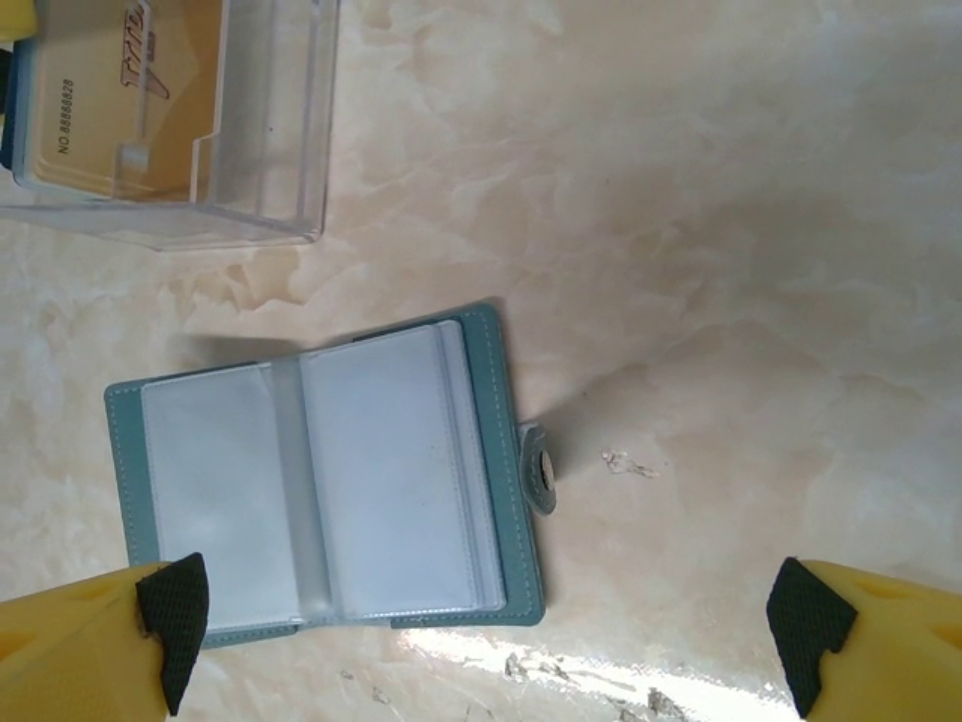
### Does the wallet need to move down or up in the image so that it reaches the teal card holder @ x=502, y=593?
Down

### The gripper won't move. Which way, right or left in this image, does the wallet have to travel to get in line with it?
Right

### fingertips short of the wallet after moving the gripper 2 inches forward?
Yes

